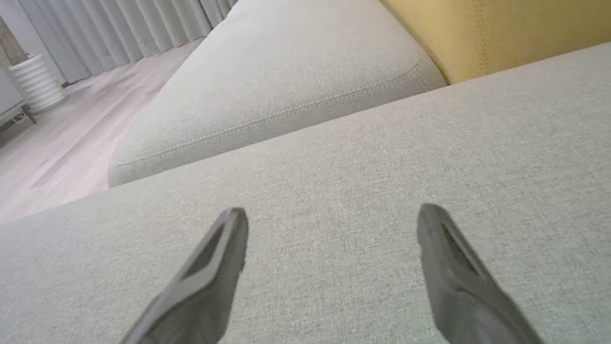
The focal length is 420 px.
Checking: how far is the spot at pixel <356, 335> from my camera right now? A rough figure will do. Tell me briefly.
0.19 metres or so.

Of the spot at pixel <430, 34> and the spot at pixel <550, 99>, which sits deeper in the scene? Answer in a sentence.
I'd go with the spot at pixel <430, 34>.

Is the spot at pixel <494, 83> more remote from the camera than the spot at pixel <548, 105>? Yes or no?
Yes

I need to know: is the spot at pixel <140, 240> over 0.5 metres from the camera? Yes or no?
No

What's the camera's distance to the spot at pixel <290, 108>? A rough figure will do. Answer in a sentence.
The spot at pixel <290, 108> sits about 0.61 metres away.

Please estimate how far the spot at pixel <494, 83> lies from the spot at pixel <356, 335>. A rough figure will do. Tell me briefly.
About 0.29 metres, straight-line.

